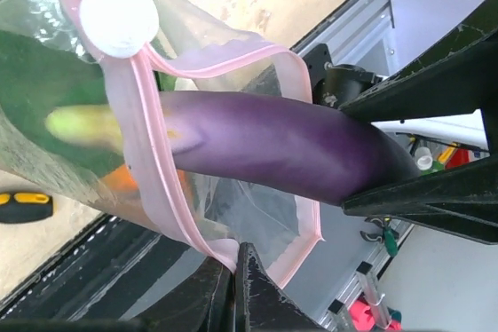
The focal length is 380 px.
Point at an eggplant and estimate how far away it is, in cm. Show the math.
Position in the image: (287, 145)
Edges: (277, 188), (297, 100)
Apparent span = sqrt((297 - 277)^2 + (188 - 100)^2) = 90 px
True span ≈ 4.1 cm
Depth = focal length * true span / apparent span = 380 * 4.1 / 90 = 17.3 cm
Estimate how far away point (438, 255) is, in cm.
252.4
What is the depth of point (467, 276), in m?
2.354
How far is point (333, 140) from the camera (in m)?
0.179
